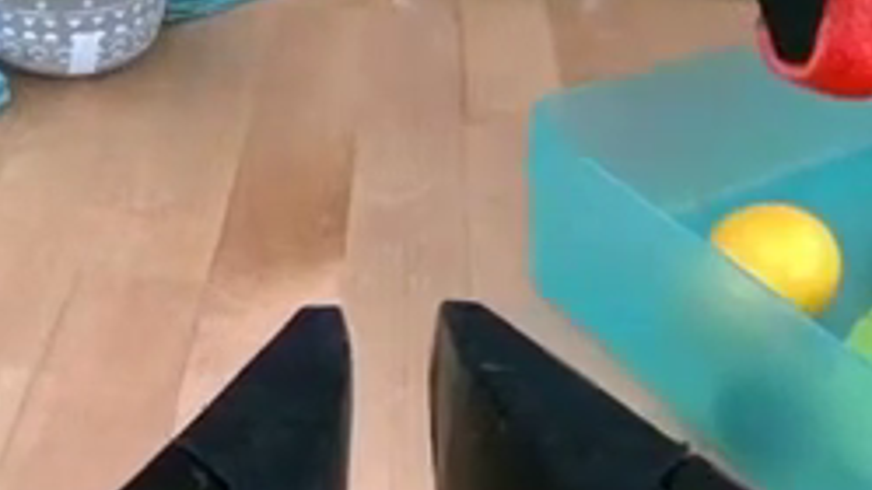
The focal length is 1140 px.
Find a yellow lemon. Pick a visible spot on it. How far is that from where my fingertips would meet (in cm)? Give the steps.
Where the fingertips would meet: pixel (378, 353), depth: about 11.0 cm
Yellow lemon: pixel (772, 236), depth: about 37.4 cm
Forward = object depth - fingertip depth = 37.4 - 11.0 = 26.4 cm
Right of the fingertips: about 15.5 cm
Down from the fingertips: about 0.8 cm
Distance = sqrt(forward^2 + right^2 + down^2) = sqrt(26.4^2 + 15.5^2 + 0.8^2) = 30.6 cm
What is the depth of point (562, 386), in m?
0.086
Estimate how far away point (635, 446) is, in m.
0.075
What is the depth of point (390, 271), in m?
0.415
